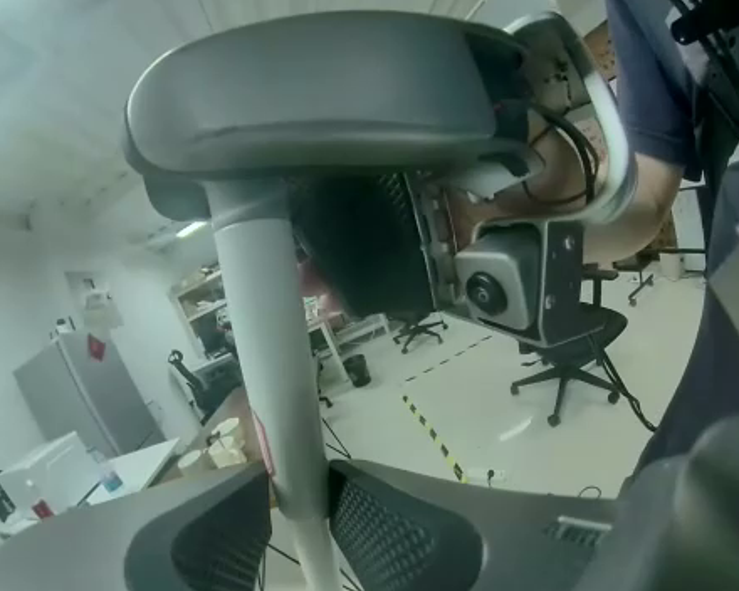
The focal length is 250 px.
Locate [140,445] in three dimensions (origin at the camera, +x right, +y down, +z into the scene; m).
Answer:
(-1.374, 0.937, 0.970)

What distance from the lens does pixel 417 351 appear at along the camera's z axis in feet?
9.35

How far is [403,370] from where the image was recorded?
2.54 metres

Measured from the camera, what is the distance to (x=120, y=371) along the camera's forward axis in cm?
110.3

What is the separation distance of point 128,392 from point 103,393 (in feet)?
0.86

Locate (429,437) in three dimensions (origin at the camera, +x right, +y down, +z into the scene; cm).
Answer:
(41.7, 88.0, 149.7)

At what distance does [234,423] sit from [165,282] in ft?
11.76

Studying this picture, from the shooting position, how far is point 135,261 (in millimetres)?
2407

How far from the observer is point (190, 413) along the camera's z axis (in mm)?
2204

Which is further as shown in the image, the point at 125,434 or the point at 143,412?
the point at 143,412

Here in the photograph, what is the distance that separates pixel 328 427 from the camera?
6.277 ft

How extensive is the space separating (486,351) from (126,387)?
9.572 ft

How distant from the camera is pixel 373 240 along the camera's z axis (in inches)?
4.74

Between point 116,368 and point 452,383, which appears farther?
point 452,383

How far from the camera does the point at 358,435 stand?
171.8 centimetres

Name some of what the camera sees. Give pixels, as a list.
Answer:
- grey grip (323, 89)
- pale upright pole (272, 392)

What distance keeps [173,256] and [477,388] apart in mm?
4649
